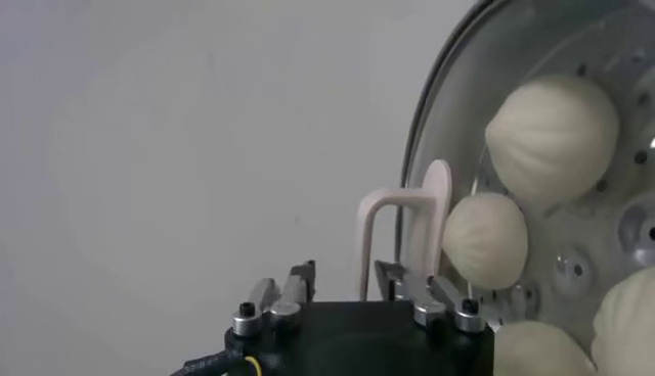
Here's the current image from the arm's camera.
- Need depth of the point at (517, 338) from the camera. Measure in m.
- It's about 0.218 metres away.
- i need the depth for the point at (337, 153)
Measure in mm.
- Estimated at 520 millimetres.
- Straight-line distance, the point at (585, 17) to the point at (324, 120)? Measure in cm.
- Approximately 35.0 centimetres.
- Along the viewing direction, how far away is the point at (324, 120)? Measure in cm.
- 50.9 centimetres from the camera.
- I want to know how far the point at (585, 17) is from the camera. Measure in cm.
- 19.4 centimetres or so.
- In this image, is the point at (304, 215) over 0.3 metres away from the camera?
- Yep
